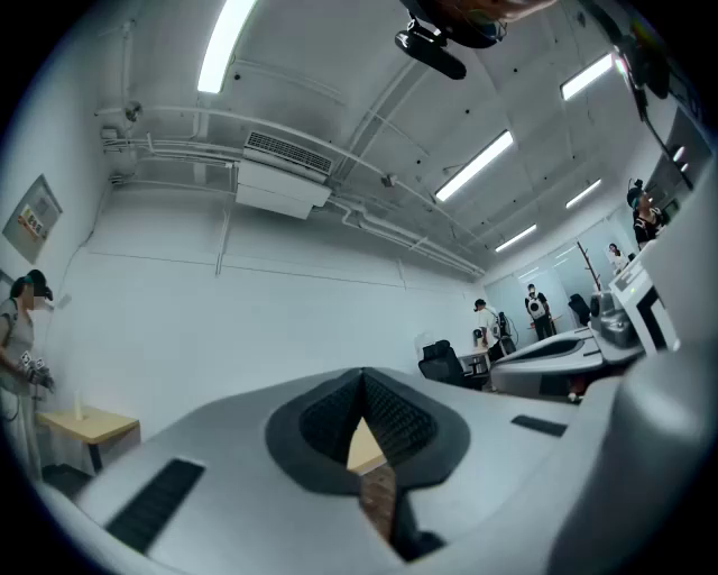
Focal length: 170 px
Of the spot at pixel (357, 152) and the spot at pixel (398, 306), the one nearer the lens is the spot at pixel (357, 152).
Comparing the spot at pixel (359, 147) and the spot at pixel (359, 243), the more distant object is the spot at pixel (359, 243).
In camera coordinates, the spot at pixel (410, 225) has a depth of 2.74 metres.
